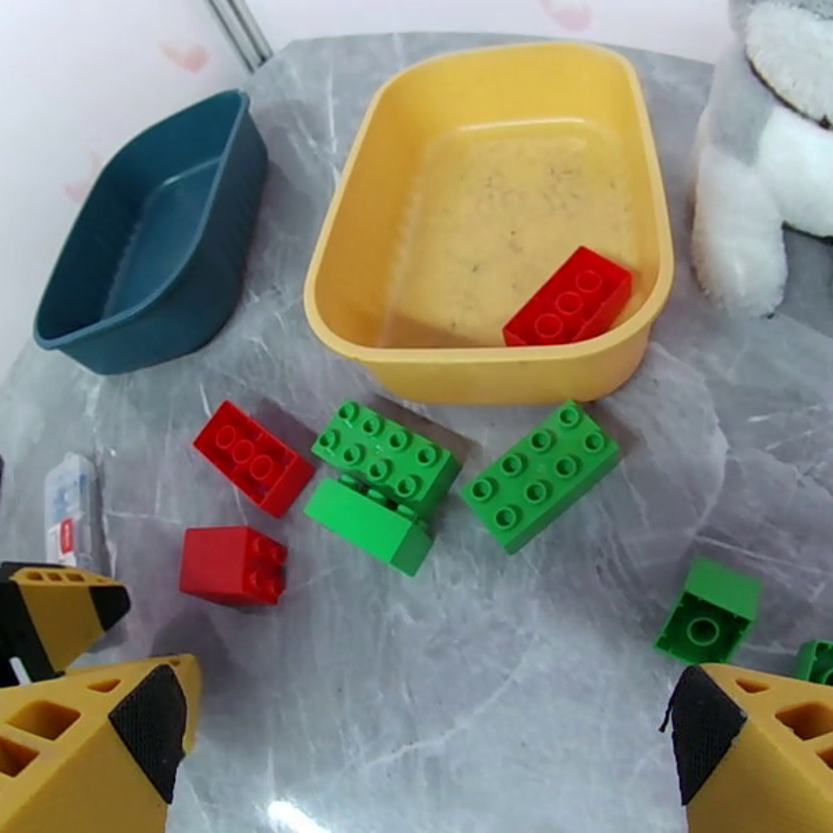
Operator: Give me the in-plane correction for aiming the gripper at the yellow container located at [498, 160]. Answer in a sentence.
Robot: You point straight at the yellow container located at [498, 160] after moving 0.05 m to the right and 0.07 m up.
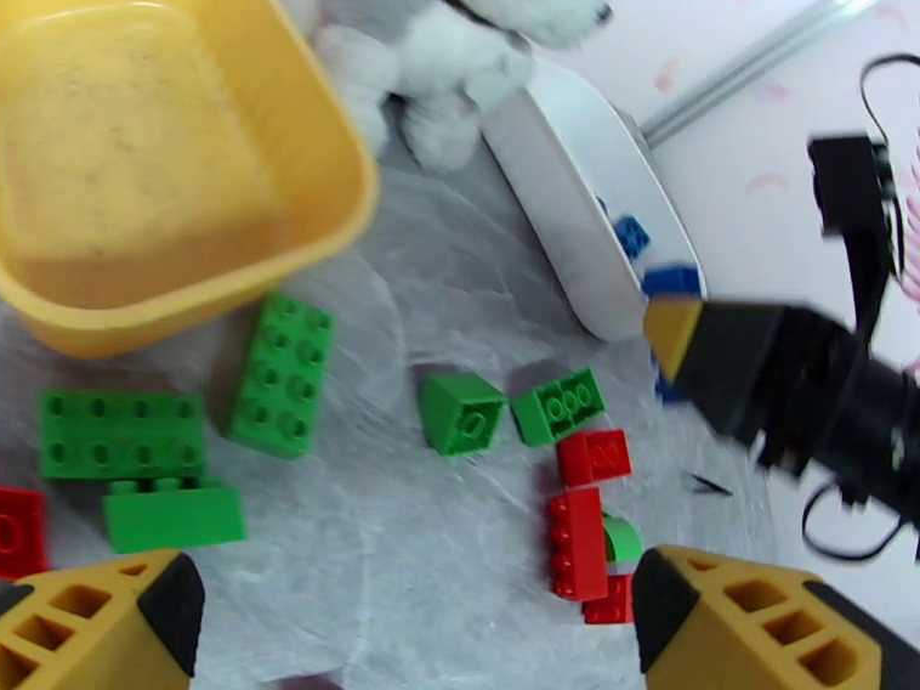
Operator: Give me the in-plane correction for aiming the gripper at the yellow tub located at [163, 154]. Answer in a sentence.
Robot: You point straight at the yellow tub after moving 0.13 m to the left and 0.06 m up.
